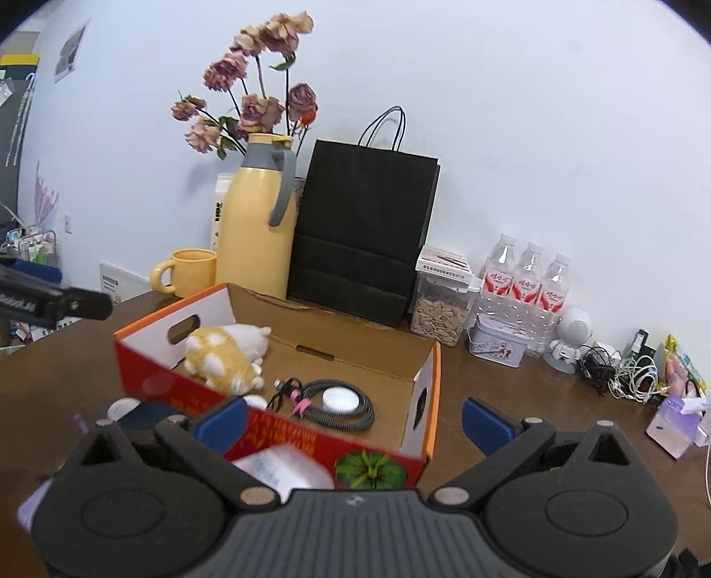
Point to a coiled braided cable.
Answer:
(364, 419)

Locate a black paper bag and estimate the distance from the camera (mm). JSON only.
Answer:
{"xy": [364, 231], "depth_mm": 608}

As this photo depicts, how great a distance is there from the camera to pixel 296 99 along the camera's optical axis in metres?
0.48

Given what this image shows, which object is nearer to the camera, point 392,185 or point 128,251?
point 392,185

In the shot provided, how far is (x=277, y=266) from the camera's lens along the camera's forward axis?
0.57 m

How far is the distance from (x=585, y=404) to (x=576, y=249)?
1.059ft

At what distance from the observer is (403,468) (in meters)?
0.23

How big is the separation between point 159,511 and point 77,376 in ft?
1.32

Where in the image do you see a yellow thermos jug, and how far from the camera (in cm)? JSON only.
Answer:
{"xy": [255, 231], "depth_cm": 51.5}

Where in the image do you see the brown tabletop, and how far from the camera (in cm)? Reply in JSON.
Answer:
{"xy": [510, 400], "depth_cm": 46.3}

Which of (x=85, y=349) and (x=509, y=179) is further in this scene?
(x=509, y=179)

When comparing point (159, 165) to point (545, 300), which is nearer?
point (545, 300)

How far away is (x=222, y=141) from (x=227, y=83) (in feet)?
0.44

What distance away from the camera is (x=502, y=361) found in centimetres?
57.1

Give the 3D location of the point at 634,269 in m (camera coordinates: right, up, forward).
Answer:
(0.626, 0.116, 0.538)

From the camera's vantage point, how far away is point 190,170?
0.81 metres

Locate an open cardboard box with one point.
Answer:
(417,400)

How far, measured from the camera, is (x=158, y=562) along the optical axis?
0.110 feet

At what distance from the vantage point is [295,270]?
26.48 inches

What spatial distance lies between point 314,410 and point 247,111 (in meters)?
0.52

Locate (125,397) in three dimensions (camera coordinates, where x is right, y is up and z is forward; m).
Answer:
(-0.260, -0.087, 0.300)

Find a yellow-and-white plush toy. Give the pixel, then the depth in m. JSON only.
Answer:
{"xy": [224, 358], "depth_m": 0.327}

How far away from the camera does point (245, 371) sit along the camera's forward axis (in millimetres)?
333
